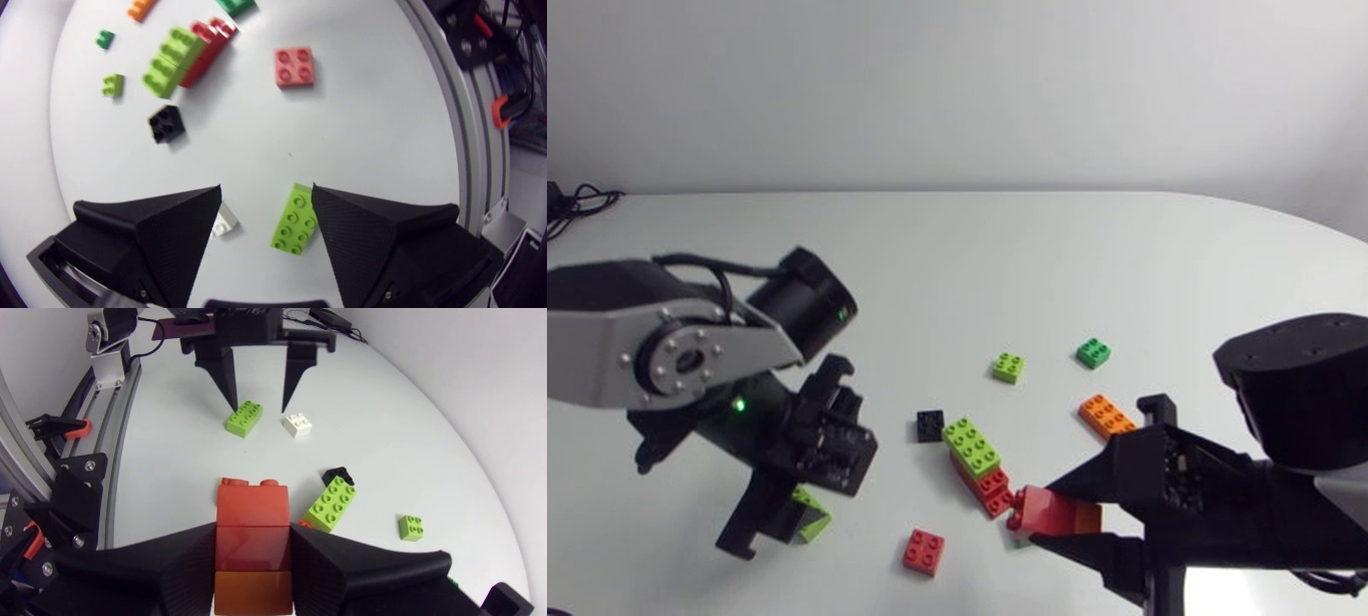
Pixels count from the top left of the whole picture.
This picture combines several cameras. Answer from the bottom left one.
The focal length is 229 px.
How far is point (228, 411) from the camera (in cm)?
36.3
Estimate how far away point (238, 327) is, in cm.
14.2
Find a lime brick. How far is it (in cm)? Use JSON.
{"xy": [243, 417], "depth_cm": 32.9}
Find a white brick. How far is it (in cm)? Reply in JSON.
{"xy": [297, 424], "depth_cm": 33.5}
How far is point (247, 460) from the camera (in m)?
0.305
